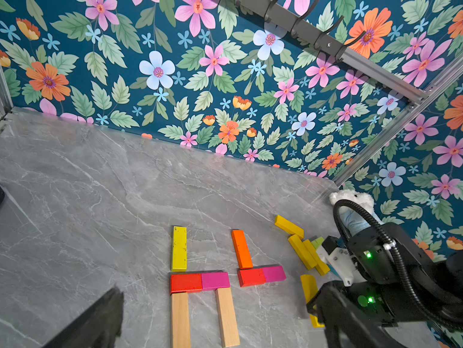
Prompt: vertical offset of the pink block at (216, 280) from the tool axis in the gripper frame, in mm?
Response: It's 263 mm down in the gripper's frame.

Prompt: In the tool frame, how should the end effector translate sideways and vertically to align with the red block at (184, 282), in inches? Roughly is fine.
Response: Move the gripper 3 in left and 10 in down.

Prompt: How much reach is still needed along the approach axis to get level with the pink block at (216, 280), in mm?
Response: 220 mm ahead.

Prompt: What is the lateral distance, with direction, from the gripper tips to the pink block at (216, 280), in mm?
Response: My estimate is 19 mm left.

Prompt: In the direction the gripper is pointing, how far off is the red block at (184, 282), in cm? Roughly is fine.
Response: 20 cm forward.

